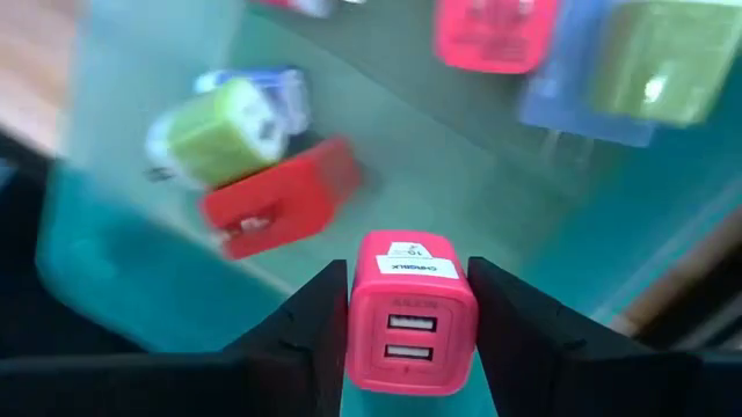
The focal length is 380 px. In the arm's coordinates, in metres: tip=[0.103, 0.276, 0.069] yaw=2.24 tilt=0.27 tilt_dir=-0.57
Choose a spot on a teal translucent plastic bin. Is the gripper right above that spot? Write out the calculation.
Teal translucent plastic bin: pixel (581, 210)
Spot straight below the gripper: (416, 273)
Gap right in the image ≈ 0.066 m
Gap up in the image ≈ -0.015 m (measured parallel to the ground, though from here the point appears above the landing spot)
Image right, in the arm's axes = (cos(yaw), sin(yaw)) = (cos(2.24), sin(2.24)) = (-0.620, 0.784)
Image up, in the arm's axes = (-sin(yaw), cos(yaw)) = (-0.784, -0.620)
Move = gap right × image right + gap up × image up = 0.066 × (-0.620, 0.784) + (-0.015) × (-0.784, -0.620) = (-0.029, 0.061) m
Target = tip + move = (0.103, 0.276) + (-0.029, 0.061) = (0.074, 0.337) m
Distance to move = √((-0.029)² + 0.061²) = 0.068 m
Lined up (within 0.02 m)? 0.068 ≥ 0.02, so no
